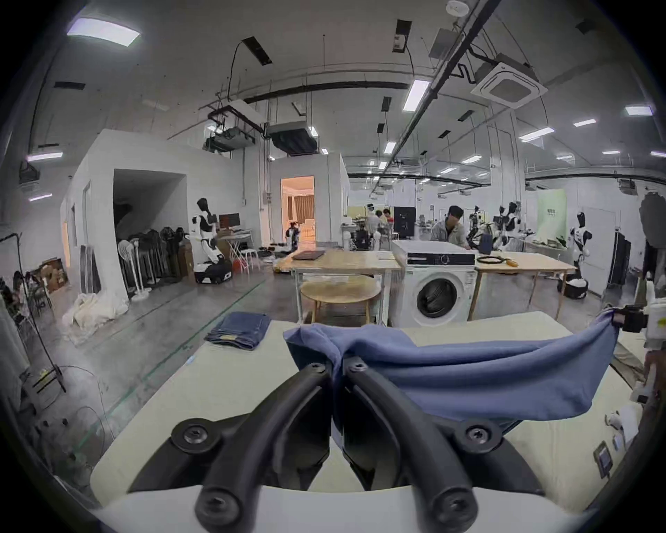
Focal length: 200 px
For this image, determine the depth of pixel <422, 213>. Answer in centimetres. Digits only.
749.6
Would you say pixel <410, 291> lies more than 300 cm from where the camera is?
No
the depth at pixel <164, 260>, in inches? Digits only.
133.9
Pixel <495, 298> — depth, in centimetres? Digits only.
230.4
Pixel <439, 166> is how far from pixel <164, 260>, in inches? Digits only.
407.6
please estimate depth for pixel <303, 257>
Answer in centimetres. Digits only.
167.7
